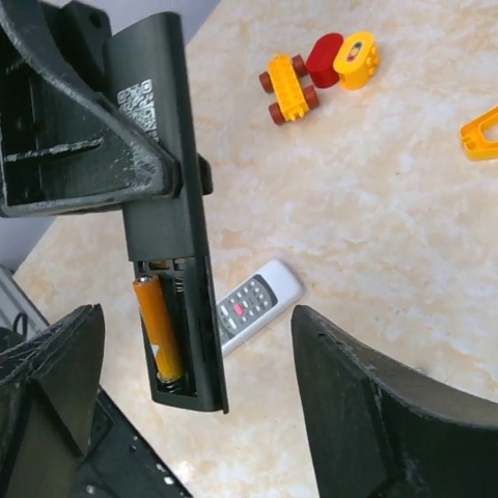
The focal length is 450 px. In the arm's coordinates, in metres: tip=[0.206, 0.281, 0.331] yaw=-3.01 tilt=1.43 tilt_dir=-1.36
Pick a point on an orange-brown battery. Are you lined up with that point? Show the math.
Orange-brown battery: pixel (160, 331)
Going straight down, the gripper lands at: (227, 336)
Gap right in the image ≈ -0.023 m
Gap up in the image ≈ 0.003 m
Image right, in the arm's axes = (cos(yaw), sin(yaw)) = (cos(-3.01), sin(-3.01)) = (-0.991, -0.131)
Image up, in the arm's axes = (-sin(yaw), cos(yaw)) = (0.131, -0.991)
Move = gap right × image right + gap up × image up = -0.023 × (-0.991, -0.131) + 0.003 × (0.131, -0.991) = (0.023, 0.000) m
Target = tip + move = (0.206, 0.281) + (0.023, 0.000) = (0.229, 0.281) m
Distance to move = √(0.023² + 0.000²) = 0.023 m
Lined up (within 0.02 m)? 0.023 ≥ 0.02, so no
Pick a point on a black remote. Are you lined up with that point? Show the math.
Black remote: pixel (162, 126)
Going straight down, the gripper lands at: (227, 336)
Gap right in the image ≈ -0.001 m
Gap up in the image ≈ 0.065 m
Image right, in the arm's axes = (cos(yaw), sin(yaw)) = (cos(-3.01), sin(-3.01)) = (-0.991, -0.131)
Image up, in the arm's axes = (-sin(yaw), cos(yaw)) = (0.131, -0.991)
Move = gap right × image right + gap up × image up = -0.001 × (-0.991, -0.131) + 0.065 × (0.131, -0.991) = (0.010, -0.064) m
Target = tip + move = (0.206, 0.281) + (0.010, -0.064) = (0.216, 0.217) m
Distance to move = √(0.010² + (-0.064)²) = 0.065 m
Lined up (within 0.02 m)? 0.065 ≥ 0.02, so no
